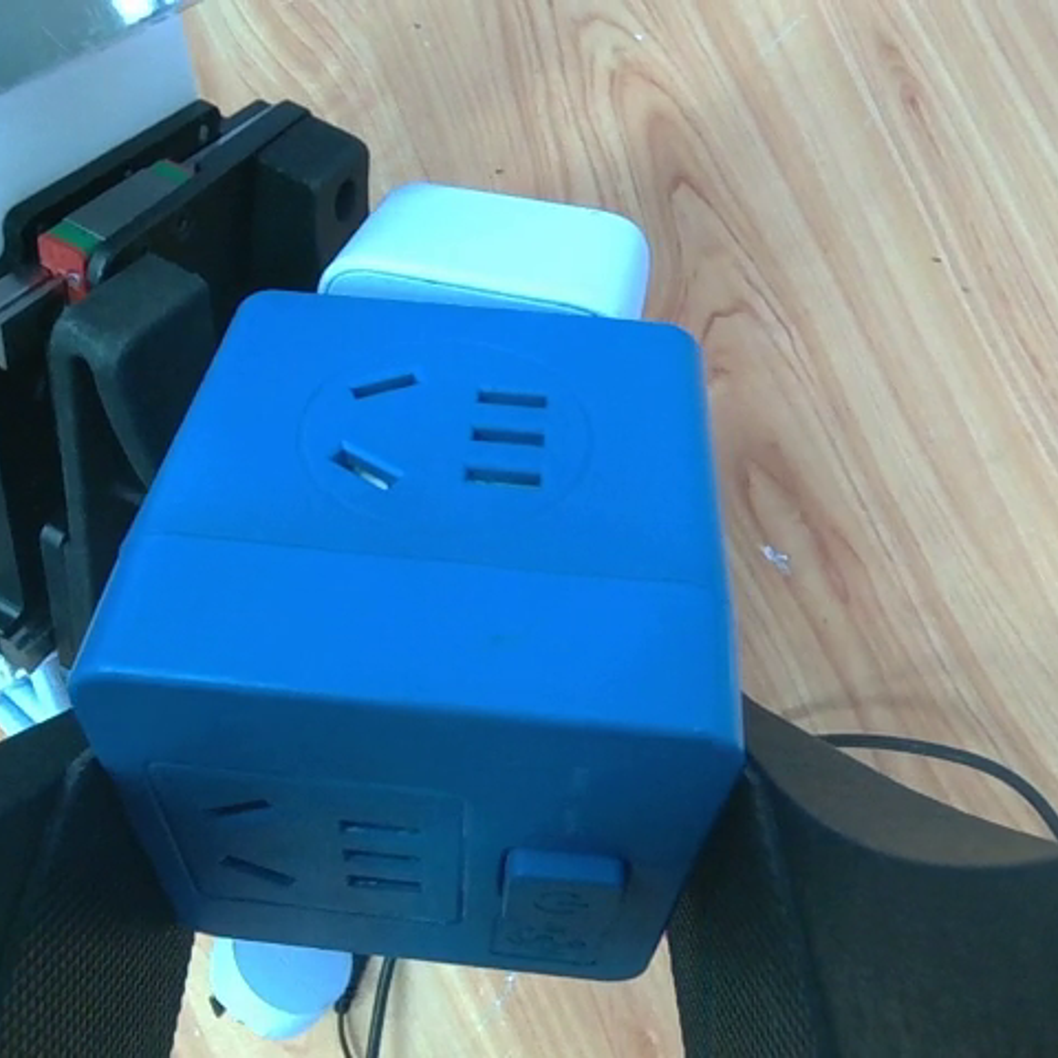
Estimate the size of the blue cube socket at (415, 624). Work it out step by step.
Real size: about 7.7 cm
Opposite edges: (386, 952), (445, 305)
Apparent size = sqrt((445 - 386)^2 + (952 - 305)^2) = 650 px
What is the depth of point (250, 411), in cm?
10.1
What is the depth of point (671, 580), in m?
0.089
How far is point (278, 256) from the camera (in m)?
0.169
